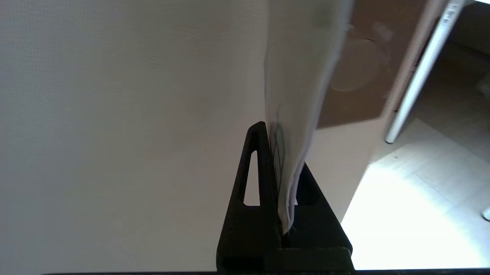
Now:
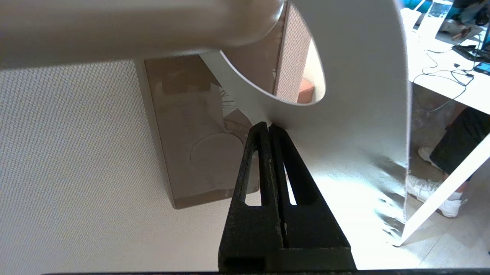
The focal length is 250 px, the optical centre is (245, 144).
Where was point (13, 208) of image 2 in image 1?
[156, 126]
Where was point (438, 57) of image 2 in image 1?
out of view
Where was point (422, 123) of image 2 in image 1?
out of view
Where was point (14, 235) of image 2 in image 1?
[153, 153]
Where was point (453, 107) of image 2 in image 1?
out of view
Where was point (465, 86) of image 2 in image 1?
out of view
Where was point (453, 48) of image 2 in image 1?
out of view
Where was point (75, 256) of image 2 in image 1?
[192, 181]
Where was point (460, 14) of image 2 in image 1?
out of view
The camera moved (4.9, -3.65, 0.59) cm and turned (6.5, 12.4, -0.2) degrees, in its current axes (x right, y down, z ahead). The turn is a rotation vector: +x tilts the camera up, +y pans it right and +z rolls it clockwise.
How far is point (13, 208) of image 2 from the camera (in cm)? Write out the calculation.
Match in image 1: (156, 126)
Lens distortion: small
Corrected for the turn = (156, 126) rotated by (-6.5, -12.4, 0.2) degrees = (89, 154)
Parallax in x = 89 - 13 = 76 px
Pixels from centre = 89 - 245 = -156 px
Depth = (focal length * move right - pixels from centre * move ahead) / parallax = (250 * 4.9 - (-156) * 0.59) / 76 = (1225 - (-92.04)) / 76 = 1317.04 / 76 = 17.3 cm
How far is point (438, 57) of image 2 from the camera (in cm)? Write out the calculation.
Match in image 1: out of view, so can't triangulate
Depth ~ 85.2 cm
